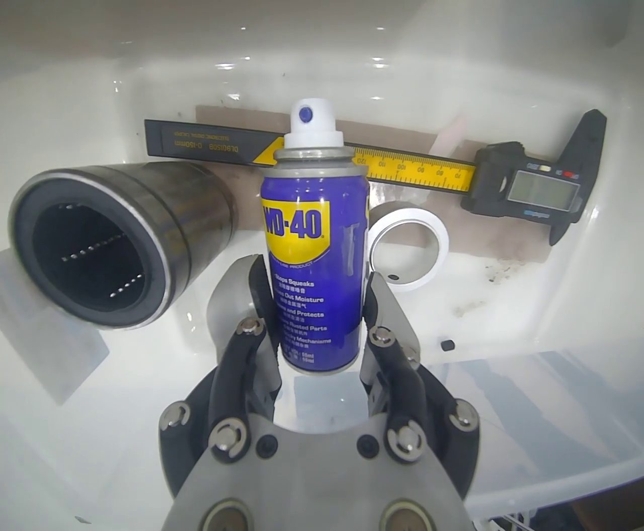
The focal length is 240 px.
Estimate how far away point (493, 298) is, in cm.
16.3
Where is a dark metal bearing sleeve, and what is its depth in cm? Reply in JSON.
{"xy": [112, 242], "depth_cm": 8.2}
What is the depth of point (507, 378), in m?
0.171
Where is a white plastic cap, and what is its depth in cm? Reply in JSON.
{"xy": [312, 115], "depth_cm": 8.0}
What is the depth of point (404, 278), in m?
0.151
